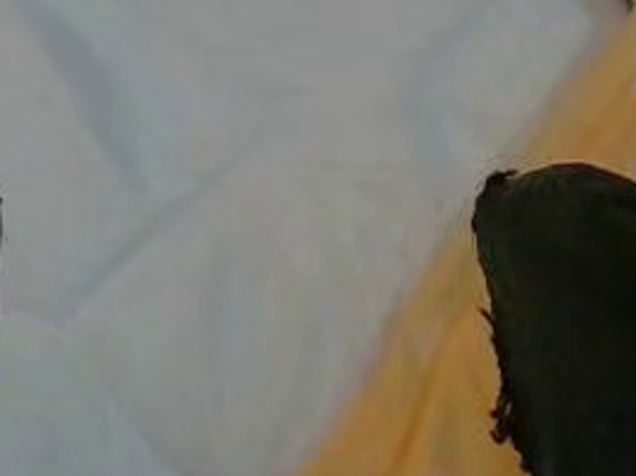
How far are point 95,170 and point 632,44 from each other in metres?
0.137

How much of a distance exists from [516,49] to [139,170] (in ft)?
0.345

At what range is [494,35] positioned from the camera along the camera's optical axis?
272mm

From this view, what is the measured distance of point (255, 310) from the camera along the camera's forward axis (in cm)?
23.2

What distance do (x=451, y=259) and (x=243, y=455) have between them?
64 mm

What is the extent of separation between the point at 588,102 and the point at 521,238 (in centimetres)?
15.7

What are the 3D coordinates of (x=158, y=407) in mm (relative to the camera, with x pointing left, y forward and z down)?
(36, 223, 38)

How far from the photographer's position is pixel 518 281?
9.9cm

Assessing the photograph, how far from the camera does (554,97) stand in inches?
10.05

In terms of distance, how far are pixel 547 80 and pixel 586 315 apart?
7.21 inches

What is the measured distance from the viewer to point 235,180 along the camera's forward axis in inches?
9.75

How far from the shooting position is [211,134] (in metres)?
0.254

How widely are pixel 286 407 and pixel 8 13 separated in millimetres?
137

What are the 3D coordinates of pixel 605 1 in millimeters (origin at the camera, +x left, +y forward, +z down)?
(-77, 274, -64)

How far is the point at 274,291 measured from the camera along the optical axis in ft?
0.770

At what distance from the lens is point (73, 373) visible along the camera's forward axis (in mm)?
223

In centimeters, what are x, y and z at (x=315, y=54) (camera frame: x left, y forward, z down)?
(0.1, 26.9, -5.0)

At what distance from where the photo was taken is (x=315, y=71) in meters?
0.266
